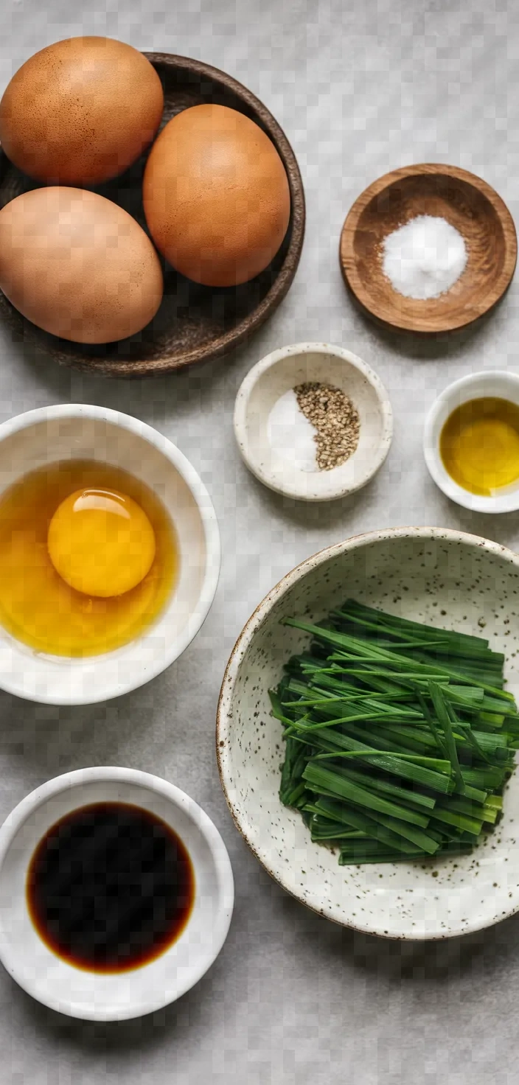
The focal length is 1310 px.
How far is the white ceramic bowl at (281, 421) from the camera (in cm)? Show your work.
Opposite edges: (233, 422), (393, 422)
Actual size ≈ 5.6 cm
Size in the image = 393 − 233 = 160 px
Depth = focal length × actual size / size in the image = 1310 × 5.6 / 160 = 45.8 cm
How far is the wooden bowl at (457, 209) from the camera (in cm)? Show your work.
Opposite edges: (338, 251), (517, 250)
Actual size ≈ 6.3 cm
Size in the image = √((517 − 338)² + (251 − 250)²) = 179 px
Depth = focal length × actual size / size in the image = 1310 × 6.3 / 179 = 46.1 cm
